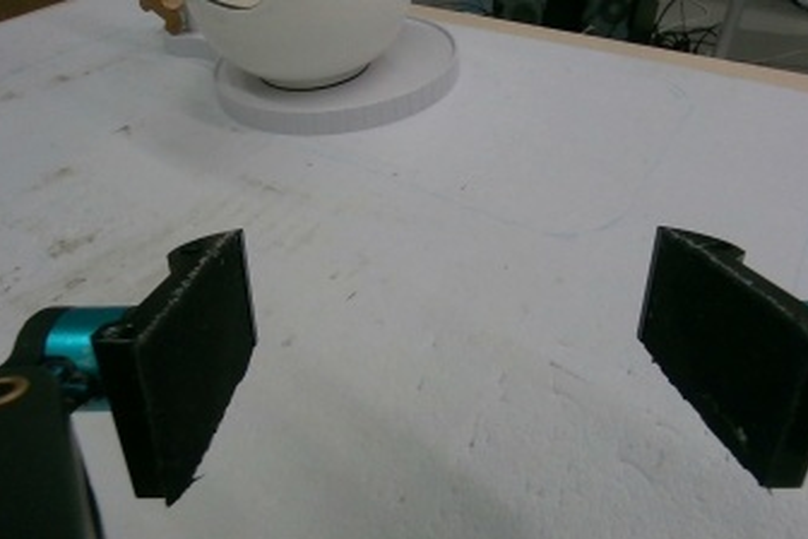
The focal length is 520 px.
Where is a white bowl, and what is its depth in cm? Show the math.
Location: (301, 42)
Edges: (210, 44), (390, 44)
Span in pixels = 390 - 210 = 180 px
Real span ≈ 10.5 cm
Distance = focal length × real span / span in pixels = 520 × 10.5 / 180 = 30.3 cm
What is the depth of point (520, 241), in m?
0.234
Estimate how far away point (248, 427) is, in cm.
17.6
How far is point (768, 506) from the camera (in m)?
0.148
